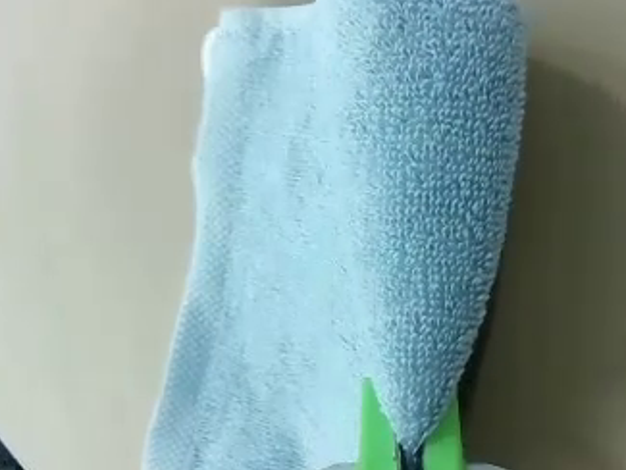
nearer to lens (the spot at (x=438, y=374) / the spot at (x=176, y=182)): the spot at (x=438, y=374)
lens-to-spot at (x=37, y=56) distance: 43.4 cm
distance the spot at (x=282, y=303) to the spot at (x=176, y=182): 12.6 cm
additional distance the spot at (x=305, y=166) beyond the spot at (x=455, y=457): 7.5 cm
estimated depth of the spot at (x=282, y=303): 20.1 cm
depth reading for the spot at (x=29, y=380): 53.5 cm
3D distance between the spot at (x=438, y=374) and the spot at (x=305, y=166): 8.4 cm
